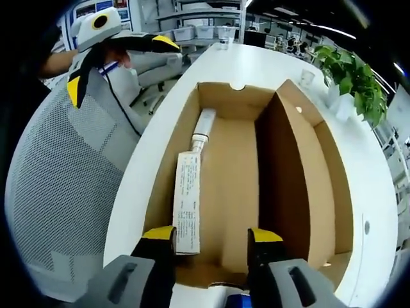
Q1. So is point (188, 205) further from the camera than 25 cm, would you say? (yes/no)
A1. No

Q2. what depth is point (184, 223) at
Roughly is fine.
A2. Roughly 12 cm

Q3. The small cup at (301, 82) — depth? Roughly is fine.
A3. Roughly 43 cm

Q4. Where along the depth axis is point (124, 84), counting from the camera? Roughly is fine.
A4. Roughly 132 cm

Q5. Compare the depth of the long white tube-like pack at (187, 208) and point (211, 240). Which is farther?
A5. Point (211, 240)

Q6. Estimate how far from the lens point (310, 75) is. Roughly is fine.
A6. Roughly 38 cm

